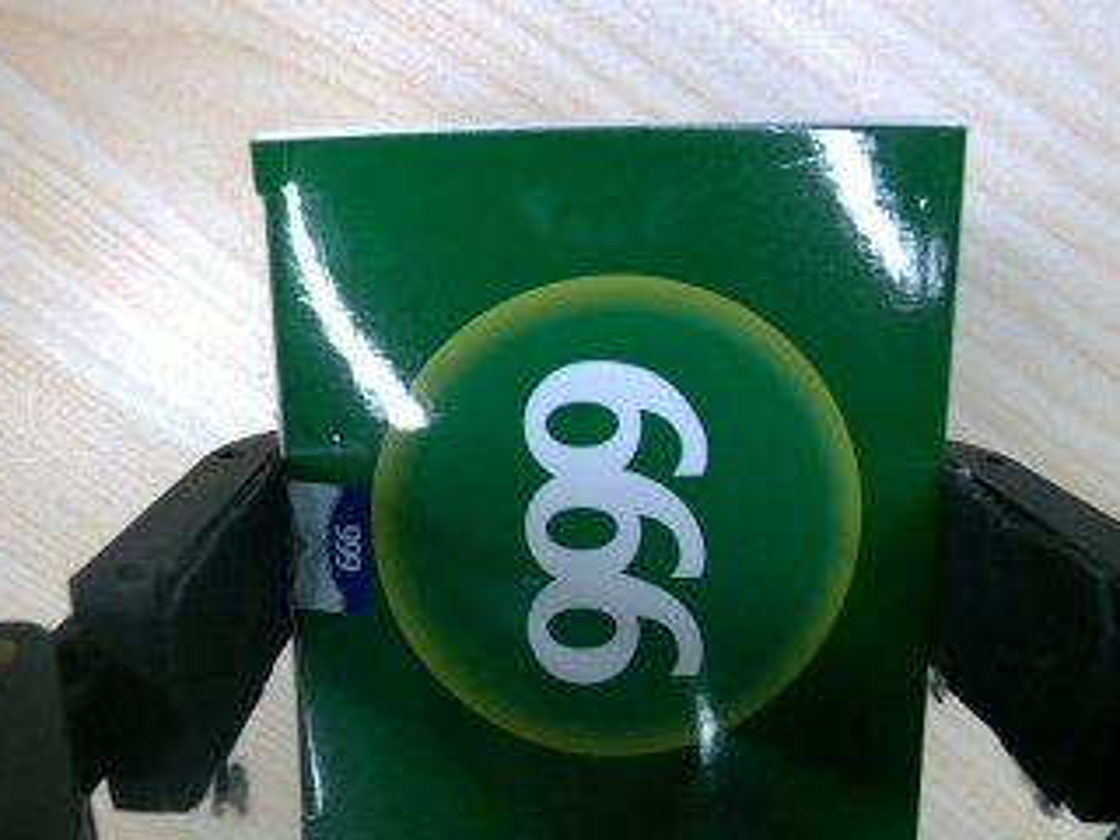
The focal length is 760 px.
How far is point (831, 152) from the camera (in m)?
0.07
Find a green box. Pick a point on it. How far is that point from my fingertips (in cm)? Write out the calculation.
Where the fingertips would meet: at (587, 463), depth: about 11.2 cm
Green box: at (614, 320), depth: about 7.7 cm
Forward = object depth - fingertip depth = 7.7 - 11.2 = -3.5 cm
Right of the fingertips: about 0.0 cm
Down from the fingertips: about -1.7 cm
Distance = sqrt(forward^2 + right^2 + down^2) = sqrt((-3.5)^2 + 0.0^2 + (-1.7)^2) = 3.9 cm
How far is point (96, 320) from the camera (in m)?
0.16
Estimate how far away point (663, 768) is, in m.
0.08
